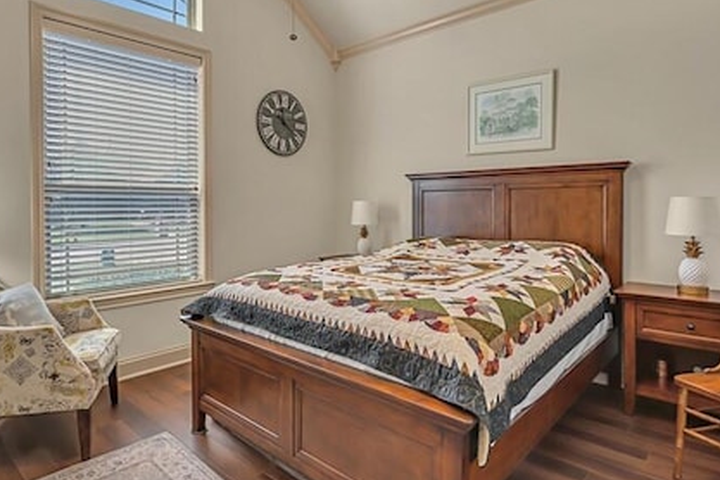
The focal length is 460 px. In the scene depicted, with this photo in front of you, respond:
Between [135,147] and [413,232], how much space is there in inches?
99.2

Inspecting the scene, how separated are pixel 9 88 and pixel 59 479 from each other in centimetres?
228

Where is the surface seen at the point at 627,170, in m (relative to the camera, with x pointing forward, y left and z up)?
(3.28, -1.86, 0.50)

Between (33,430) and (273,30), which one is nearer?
(33,430)

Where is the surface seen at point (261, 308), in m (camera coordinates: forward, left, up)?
(2.24, 0.49, -0.33)

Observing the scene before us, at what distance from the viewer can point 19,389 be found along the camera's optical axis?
83.7 inches

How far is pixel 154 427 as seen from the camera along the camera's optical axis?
2617 millimetres

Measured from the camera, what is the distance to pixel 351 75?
485cm

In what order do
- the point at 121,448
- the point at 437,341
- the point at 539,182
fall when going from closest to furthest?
the point at 437,341, the point at 121,448, the point at 539,182

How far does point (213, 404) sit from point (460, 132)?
2.96 meters

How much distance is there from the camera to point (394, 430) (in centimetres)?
168

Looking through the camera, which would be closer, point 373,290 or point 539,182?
point 373,290

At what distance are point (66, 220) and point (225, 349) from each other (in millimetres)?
1678

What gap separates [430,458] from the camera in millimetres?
1590

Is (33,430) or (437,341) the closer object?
(437,341)

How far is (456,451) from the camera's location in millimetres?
1509

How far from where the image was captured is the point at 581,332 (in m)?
2.60

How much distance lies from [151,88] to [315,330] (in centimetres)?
257

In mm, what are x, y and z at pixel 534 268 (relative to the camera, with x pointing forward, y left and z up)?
(2753, -1013, -159)

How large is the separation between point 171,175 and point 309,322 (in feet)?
7.40

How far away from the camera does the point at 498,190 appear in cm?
379

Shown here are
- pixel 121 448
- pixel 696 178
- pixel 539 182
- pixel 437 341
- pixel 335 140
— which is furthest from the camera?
pixel 335 140

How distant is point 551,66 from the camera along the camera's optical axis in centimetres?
355
